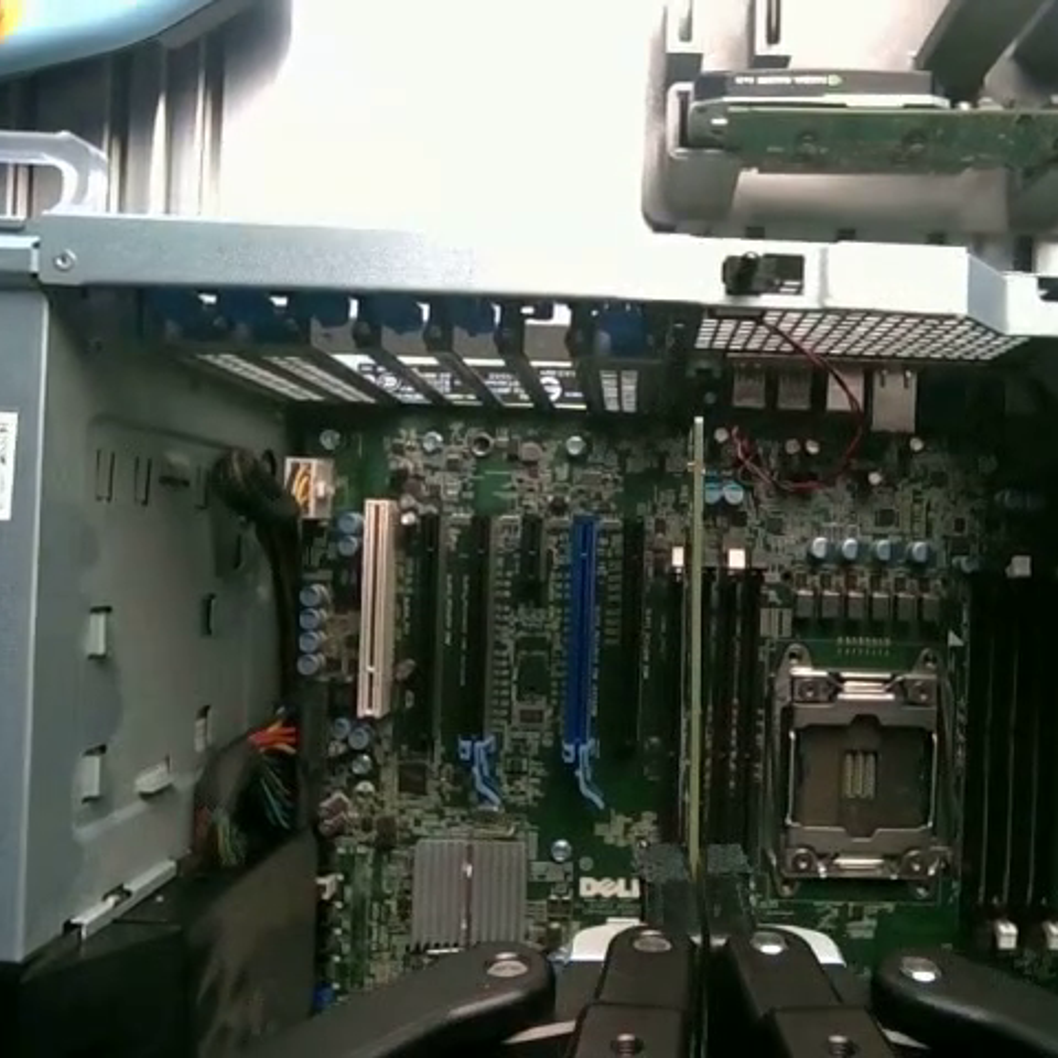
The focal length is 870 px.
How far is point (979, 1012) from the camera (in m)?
0.09
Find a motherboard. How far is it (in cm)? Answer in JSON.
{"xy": [596, 640], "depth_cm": 35.7}
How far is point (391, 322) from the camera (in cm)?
24.3
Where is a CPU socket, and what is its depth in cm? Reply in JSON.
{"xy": [860, 732], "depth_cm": 35.6}
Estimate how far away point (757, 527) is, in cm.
36.0
